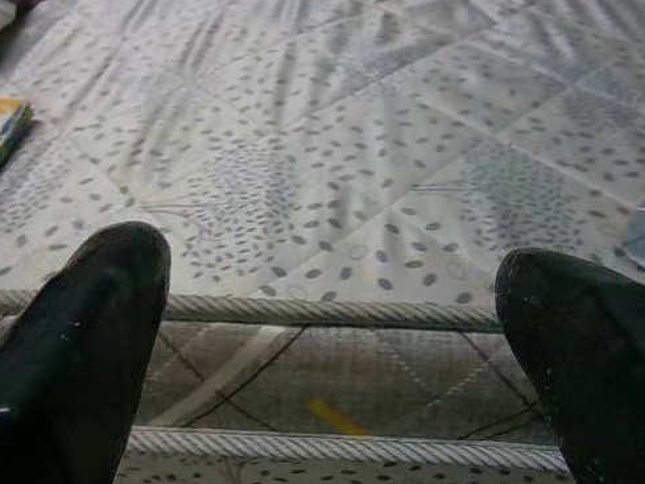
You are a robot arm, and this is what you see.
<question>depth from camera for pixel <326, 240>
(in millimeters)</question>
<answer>286 millimeters, roughly.</answer>
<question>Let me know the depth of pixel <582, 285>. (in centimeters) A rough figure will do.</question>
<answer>It's about 8 centimeters away.</answer>
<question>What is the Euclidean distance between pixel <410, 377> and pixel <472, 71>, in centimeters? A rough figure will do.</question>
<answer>26 centimeters or so.</answer>
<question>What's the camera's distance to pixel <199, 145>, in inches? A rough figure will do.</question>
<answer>Close to 14 inches.</answer>
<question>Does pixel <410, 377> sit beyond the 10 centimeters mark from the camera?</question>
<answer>Yes.</answer>
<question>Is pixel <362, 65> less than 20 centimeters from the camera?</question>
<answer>No.</answer>
